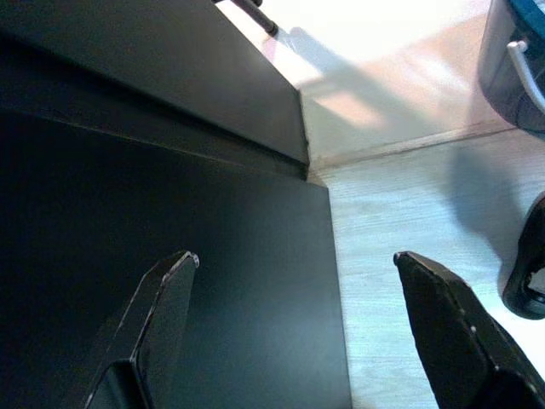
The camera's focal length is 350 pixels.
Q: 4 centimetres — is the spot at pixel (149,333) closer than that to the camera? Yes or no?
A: No
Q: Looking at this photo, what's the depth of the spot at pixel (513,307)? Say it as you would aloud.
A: Fifty-four centimetres
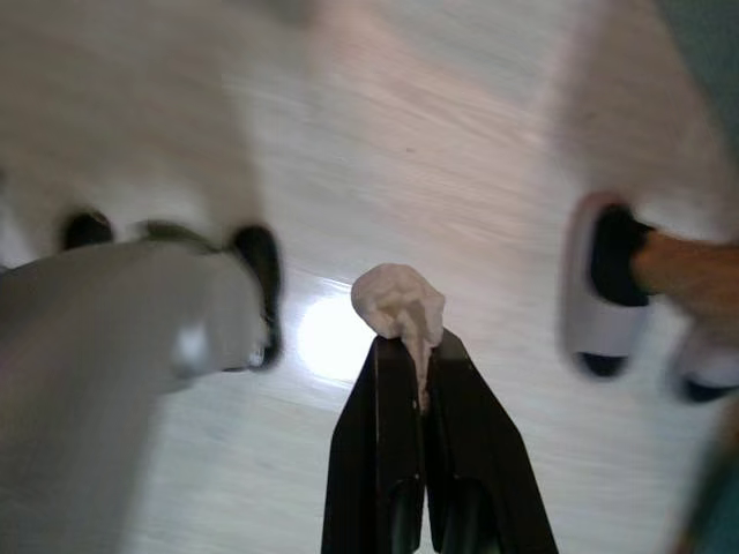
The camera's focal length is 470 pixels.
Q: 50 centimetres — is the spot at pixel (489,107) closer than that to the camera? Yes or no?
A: No
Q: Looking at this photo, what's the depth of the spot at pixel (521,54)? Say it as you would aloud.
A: Sixty centimetres
